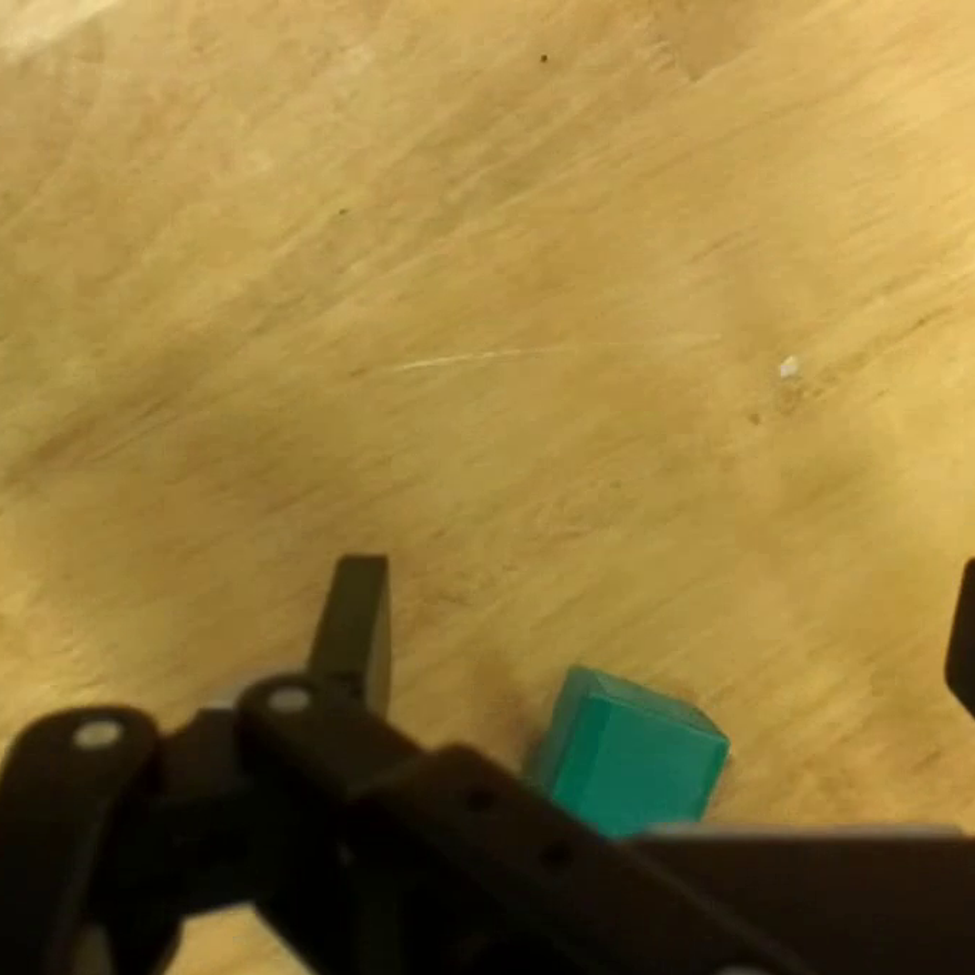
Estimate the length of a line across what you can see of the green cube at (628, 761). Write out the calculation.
Real size ≈ 3.8 cm
Edges: (549, 729), (711, 794)
Size in pixels = √((711 - 549)² + (794 - 729)²) = 175 px
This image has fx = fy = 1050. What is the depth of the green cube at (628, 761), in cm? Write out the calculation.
Distance = focal length · real size / size in pixels = 1050 · 3.8 / 175 = 22.8 cm
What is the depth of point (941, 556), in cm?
26.1
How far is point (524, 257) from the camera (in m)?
0.247
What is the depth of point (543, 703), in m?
0.256
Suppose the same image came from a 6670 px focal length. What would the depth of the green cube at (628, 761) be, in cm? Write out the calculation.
Distance = focal length · real size / size in pixels = 6670 · 3.8 / 175 = 144.8 cm
